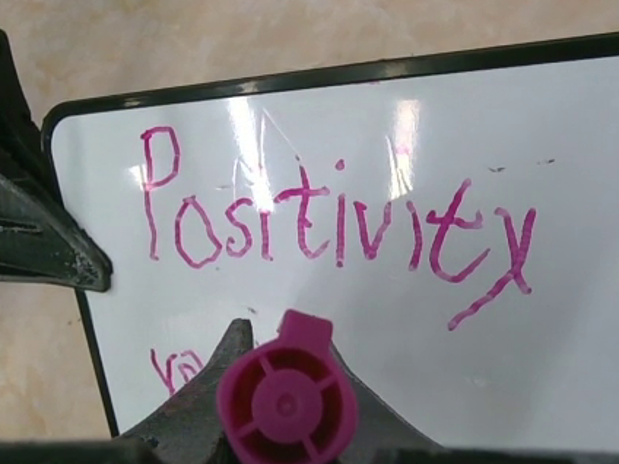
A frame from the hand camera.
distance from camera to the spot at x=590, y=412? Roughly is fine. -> The camera is 17 cm from the spot at x=590, y=412.
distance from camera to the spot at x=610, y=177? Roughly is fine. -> The camera is 15 cm from the spot at x=610, y=177.
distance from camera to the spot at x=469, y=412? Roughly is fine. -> The camera is 18 cm from the spot at x=469, y=412.
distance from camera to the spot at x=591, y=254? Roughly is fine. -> The camera is 15 cm from the spot at x=591, y=254.
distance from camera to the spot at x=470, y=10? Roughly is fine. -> The camera is 34 cm from the spot at x=470, y=10.
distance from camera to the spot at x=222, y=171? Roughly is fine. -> The camera is 20 cm from the spot at x=222, y=171.
